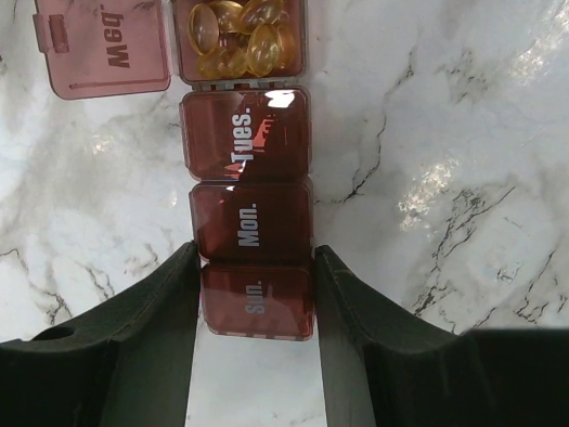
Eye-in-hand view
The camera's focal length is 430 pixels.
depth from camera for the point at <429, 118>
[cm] 13.8 centimetres
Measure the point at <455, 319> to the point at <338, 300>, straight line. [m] 0.085 metres
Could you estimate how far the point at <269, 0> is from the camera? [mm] 118 millimetres
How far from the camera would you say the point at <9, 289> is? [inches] 7.6 inches
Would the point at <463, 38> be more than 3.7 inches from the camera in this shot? yes
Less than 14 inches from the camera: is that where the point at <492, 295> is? yes
